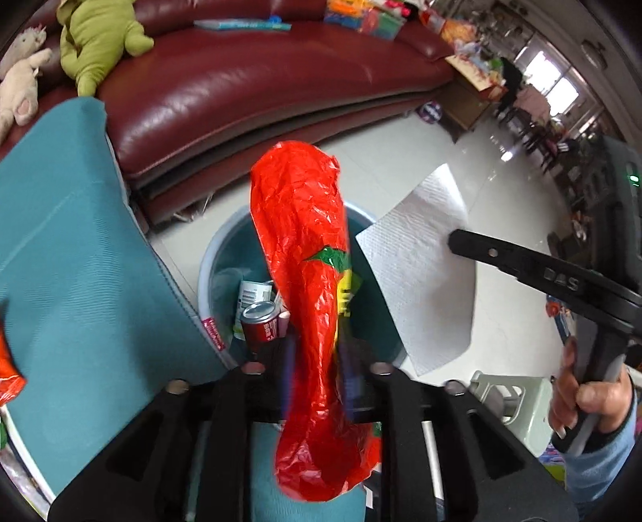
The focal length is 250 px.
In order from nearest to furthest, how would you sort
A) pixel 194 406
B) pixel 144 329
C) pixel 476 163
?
pixel 194 406
pixel 144 329
pixel 476 163

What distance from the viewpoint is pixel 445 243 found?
164 mm

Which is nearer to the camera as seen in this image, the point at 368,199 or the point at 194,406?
the point at 194,406

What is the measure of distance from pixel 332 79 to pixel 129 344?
0.685 m

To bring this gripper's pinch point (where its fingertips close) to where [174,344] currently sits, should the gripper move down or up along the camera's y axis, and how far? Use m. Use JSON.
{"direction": "down", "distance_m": 0.021}

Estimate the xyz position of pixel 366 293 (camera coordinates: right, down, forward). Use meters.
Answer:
(0.076, 0.045, 0.342)

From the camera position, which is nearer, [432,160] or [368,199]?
[368,199]

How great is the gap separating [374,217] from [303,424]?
0.246 meters

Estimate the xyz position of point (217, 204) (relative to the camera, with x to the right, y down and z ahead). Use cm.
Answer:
(-30.2, -17.9, 71.9)

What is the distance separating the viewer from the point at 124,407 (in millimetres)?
100

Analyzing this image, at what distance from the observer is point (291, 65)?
0.444 metres

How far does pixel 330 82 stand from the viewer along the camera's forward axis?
1.695 feet

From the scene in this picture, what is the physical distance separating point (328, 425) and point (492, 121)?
3.677 metres

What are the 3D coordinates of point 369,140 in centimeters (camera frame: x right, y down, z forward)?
(26.7, -58.0, 105.9)

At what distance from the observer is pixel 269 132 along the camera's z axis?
0.546 meters

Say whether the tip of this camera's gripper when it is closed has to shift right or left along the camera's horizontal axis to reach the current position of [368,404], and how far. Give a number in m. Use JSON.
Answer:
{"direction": "right", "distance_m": 0.017}

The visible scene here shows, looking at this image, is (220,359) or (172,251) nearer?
(220,359)

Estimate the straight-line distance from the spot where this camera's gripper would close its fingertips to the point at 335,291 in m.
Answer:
0.033

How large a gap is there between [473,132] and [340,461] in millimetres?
2491

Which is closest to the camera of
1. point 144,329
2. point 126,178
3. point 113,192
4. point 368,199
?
point 144,329

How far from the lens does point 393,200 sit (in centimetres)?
93.5

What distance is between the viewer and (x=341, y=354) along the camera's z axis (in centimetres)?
9.0

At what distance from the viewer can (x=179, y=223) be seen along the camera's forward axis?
66.1 centimetres

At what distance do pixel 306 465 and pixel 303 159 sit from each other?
15.9cm

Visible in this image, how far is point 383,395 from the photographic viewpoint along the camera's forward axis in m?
0.068

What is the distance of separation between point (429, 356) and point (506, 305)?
3.744 ft

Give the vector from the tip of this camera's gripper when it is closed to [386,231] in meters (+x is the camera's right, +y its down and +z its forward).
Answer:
(0.056, -0.058, 0.052)
